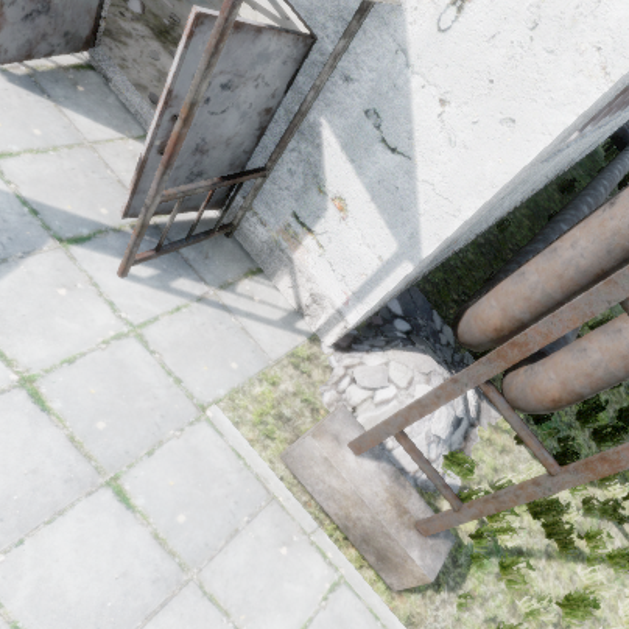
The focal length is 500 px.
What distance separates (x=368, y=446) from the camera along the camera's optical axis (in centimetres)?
436

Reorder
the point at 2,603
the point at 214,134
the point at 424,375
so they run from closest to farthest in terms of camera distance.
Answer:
1. the point at 2,603
2. the point at 214,134
3. the point at 424,375

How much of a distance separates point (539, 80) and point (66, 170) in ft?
14.5

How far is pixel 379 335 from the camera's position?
6420 millimetres

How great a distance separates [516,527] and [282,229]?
4.68m

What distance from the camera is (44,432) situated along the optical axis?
12.9ft

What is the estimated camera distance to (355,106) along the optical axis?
4636mm

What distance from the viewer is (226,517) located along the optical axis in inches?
166

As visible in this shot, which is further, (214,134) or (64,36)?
(64,36)

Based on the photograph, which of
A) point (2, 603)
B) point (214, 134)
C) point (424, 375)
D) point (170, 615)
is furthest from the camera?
point (424, 375)

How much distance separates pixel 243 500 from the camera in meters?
4.37

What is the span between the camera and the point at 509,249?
1011 centimetres

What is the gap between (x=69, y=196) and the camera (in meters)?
5.27

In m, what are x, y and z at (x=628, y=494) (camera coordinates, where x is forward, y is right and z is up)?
(7.49, 5.23, -2.99)

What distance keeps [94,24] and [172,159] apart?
323 centimetres

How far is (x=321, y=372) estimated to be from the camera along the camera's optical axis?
18.6 feet

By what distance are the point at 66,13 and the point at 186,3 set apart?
2.80 metres

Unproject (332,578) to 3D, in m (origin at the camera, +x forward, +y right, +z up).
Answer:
(4.36, 0.17, -2.46)

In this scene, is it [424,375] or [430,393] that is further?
[424,375]

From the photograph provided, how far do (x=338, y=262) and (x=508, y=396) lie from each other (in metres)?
2.48

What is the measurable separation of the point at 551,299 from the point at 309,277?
2570 mm

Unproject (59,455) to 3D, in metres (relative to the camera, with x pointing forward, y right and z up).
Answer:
(3.89, -1.91, -1.09)

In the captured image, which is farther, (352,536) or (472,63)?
(352,536)
